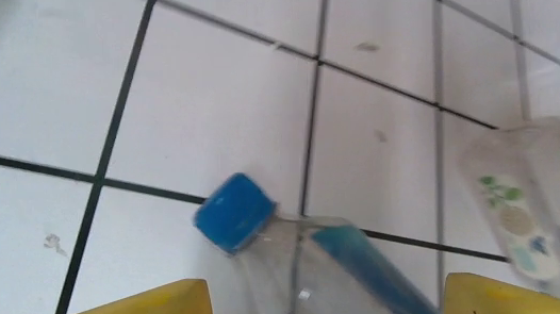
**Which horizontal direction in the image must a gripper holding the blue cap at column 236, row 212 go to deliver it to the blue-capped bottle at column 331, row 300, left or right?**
right

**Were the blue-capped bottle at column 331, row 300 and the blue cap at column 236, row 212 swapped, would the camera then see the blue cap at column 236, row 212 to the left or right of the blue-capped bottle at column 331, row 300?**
right

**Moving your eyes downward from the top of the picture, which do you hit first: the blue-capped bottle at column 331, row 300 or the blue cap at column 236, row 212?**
the blue cap

